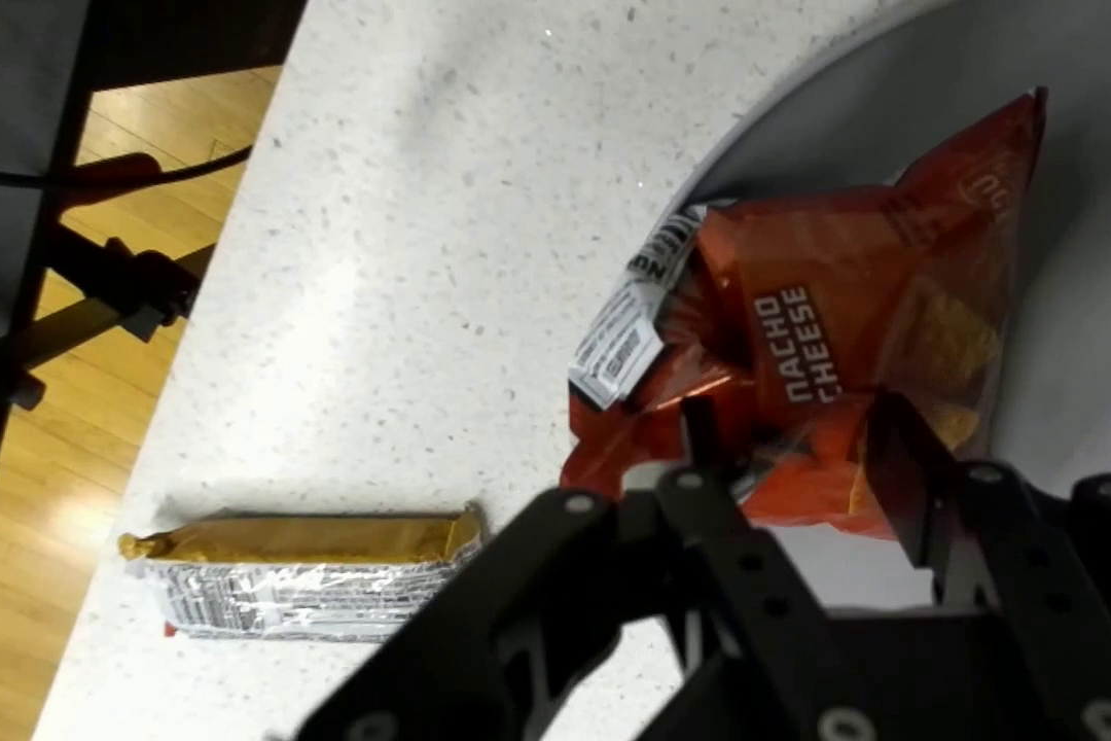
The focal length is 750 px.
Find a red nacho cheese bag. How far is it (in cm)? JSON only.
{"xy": [804, 300], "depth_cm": 15.6}
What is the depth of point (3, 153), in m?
0.30
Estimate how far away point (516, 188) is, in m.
0.21
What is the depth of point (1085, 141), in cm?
19.8
